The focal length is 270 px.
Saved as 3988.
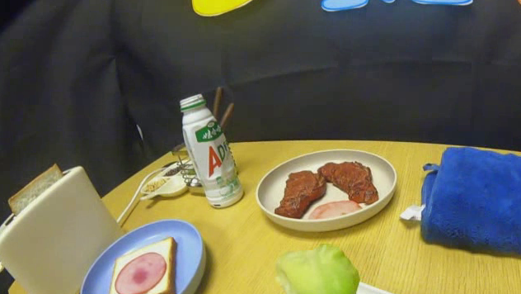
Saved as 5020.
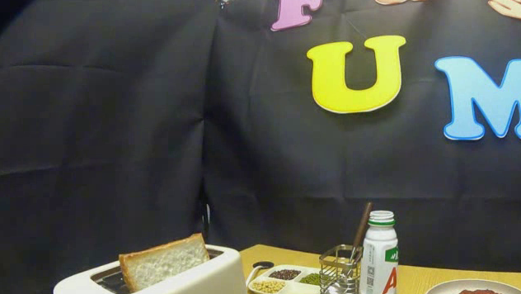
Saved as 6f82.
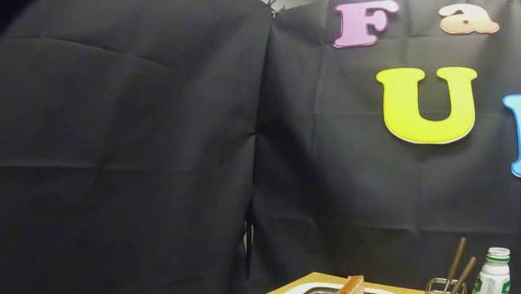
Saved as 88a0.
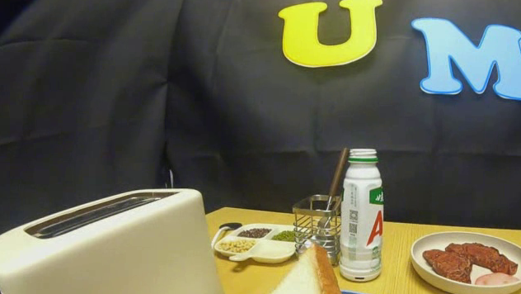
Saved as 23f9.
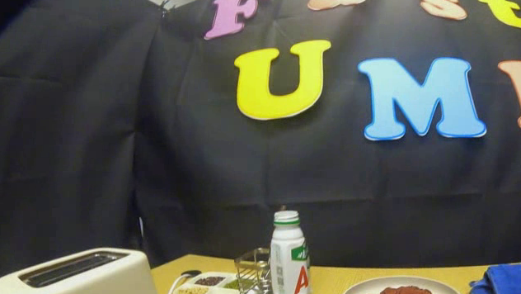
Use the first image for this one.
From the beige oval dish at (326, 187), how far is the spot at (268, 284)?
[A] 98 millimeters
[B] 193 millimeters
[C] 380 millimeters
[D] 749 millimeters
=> [B]
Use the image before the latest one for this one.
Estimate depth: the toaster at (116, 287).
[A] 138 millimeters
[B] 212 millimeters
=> [A]
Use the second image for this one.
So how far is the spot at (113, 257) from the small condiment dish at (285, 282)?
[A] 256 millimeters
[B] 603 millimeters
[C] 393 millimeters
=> [B]
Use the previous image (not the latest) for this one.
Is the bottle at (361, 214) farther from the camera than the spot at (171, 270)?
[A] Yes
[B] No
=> [A]
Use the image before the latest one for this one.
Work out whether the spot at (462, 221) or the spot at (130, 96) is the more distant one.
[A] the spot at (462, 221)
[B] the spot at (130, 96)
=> [B]
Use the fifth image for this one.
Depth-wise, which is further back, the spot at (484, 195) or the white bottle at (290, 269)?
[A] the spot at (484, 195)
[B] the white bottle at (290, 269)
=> [A]
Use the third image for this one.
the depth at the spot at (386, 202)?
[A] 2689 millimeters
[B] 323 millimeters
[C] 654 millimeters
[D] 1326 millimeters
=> [C]
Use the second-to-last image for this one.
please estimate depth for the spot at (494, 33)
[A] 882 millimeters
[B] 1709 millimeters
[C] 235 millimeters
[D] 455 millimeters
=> [D]
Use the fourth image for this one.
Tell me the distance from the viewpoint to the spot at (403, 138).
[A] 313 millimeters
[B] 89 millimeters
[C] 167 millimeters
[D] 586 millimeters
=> [D]
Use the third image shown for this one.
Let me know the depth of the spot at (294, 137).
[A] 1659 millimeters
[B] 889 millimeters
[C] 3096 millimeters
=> [B]
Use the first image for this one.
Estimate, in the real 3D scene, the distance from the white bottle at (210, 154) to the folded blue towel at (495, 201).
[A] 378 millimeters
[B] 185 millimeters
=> [A]
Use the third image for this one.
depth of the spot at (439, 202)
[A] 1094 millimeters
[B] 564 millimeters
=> [B]
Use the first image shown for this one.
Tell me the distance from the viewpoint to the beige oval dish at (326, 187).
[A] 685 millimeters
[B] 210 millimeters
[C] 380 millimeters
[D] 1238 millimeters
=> [C]
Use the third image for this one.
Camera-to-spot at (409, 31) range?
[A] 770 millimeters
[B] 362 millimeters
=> [A]
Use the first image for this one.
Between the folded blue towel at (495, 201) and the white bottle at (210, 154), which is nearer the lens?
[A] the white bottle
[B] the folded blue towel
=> [B]
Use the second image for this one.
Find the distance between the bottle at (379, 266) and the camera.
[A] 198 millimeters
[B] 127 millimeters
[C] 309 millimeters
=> [C]
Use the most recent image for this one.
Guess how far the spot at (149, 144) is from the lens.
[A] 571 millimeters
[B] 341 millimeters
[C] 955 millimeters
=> [C]
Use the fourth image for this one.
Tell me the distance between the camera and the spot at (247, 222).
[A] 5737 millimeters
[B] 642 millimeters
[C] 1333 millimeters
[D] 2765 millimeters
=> [B]
